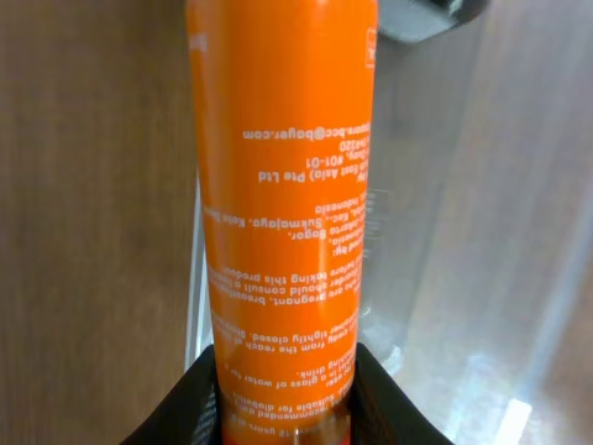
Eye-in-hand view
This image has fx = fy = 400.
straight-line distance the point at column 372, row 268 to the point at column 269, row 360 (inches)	7.4
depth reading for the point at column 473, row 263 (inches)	9.7
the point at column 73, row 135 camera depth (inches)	8.8
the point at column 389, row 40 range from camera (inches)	8.3
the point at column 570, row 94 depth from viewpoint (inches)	8.6
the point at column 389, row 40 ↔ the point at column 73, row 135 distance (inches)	7.1
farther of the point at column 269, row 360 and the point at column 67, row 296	point at column 67, row 296
